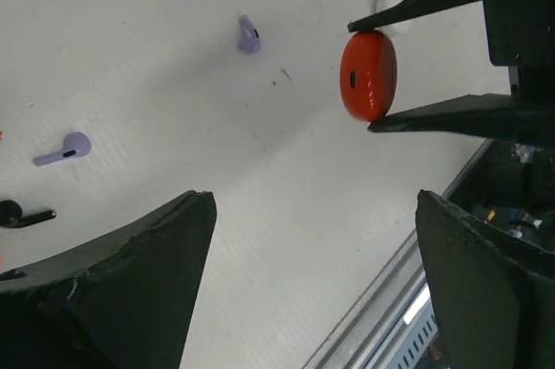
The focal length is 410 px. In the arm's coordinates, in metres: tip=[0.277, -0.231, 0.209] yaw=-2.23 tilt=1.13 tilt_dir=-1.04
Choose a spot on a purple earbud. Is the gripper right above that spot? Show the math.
Purple earbud: at (251, 42)
Where the gripper would land: (152, 196)
Offset right in the picture ≈ 0.072 m
Offset up in the picture ≈ 0.129 m
Picture right, in the arm's axes = (cos(yaw), sin(yaw)) = (cos(-2.23), sin(-2.23)) = (-0.612, -0.790)
Picture up, in the arm's axes = (-sin(yaw), cos(yaw)) = (0.790, -0.612)
Move = offset right × picture right + offset up × picture up = 0.072 × (-0.612, -0.790) + 0.129 × (0.790, -0.612) = (0.058, -0.136) m
Target = tip + move = (0.277, -0.231) + (0.058, -0.136) = (0.335, -0.367) m
Length of the move = √(0.058² + (-0.136)²) = 0.148 m
Lined up (within 0.02 m)? 0.148 ≥ 0.02, so no
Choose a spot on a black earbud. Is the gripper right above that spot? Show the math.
Black earbud: at (6, 212)
Where the gripper would land: (152, 196)
Offset right in the picture ≈ -0.087 m
Offset up in the picture ≈ -0.010 m
Picture right, in the arm's axes = (cos(yaw), sin(yaw)) = (cos(-2.23), sin(-2.23)) = (-0.612, -0.790)
Picture up, in the arm's axes = (-sin(yaw), cos(yaw)) = (0.790, -0.612)
Move = offset right × picture right + offset up × picture up = -0.087 × (-0.612, -0.790) + (-0.010) × (0.790, -0.612) = (0.045, 0.075) m
Target = tip + move = (0.277, -0.231) + (0.045, 0.075) = (0.322, -0.156) m
Length of the move = √(0.045² + 0.075²) = 0.087 m
Lined up (within 0.02 m)? 0.087 ≥ 0.02, so no
